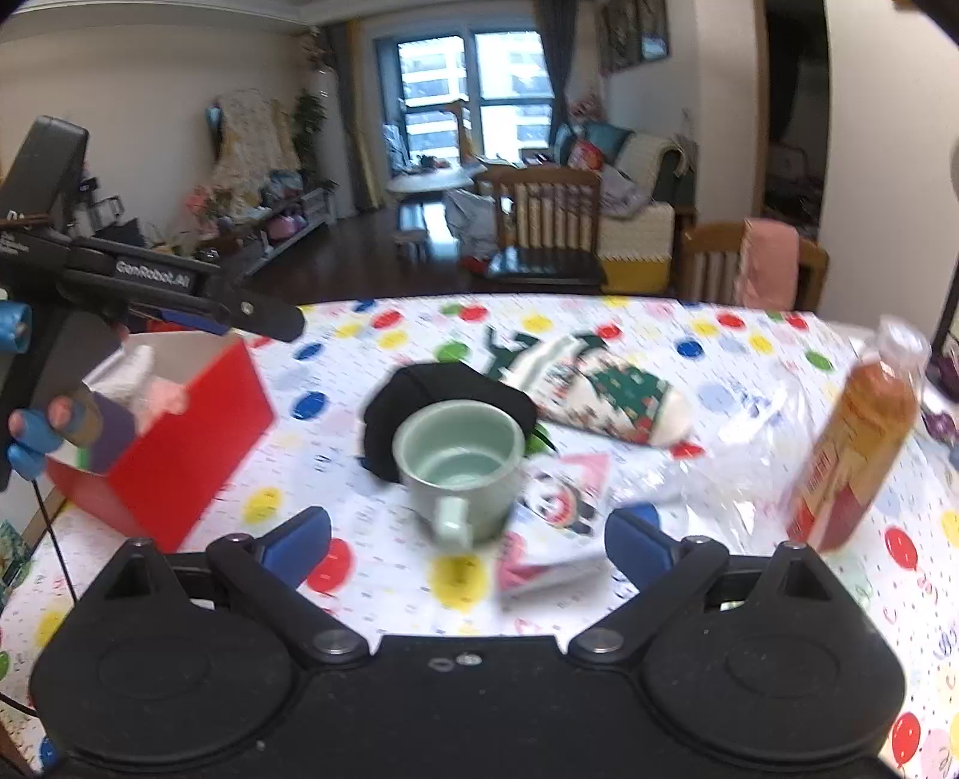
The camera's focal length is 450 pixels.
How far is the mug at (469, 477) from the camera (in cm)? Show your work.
True span ~ 10.4 cm
Opposite edges: (439, 402), (494, 536)
Span in the image = sqrt((494 - 439)**2 + (536 - 402)**2) = 145 px
Distance from the camera = focal length * true span / span in the image = 450 * 10.4 / 145 = 32.3 cm
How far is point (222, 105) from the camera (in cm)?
244.7
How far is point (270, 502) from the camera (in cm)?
36.4
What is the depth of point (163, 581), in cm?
6.8
